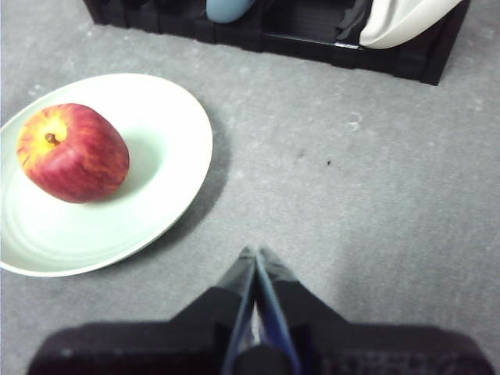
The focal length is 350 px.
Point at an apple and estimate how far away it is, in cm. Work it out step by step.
Location: (72, 152)
Endpoints: (39, 187), (106, 120)
Size in pixels = sqrt((106 - 39)^2 + (187 - 120)^2) = 95 px
True size ≈ 6.4 cm
Distance = focal length * true size / size in pixels = 350 * 6.4 / 95 = 23.6 cm
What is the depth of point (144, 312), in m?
0.24
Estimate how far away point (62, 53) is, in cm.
41.0
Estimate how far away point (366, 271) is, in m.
0.24
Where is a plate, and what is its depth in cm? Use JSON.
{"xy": [52, 237], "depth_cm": 27.3}
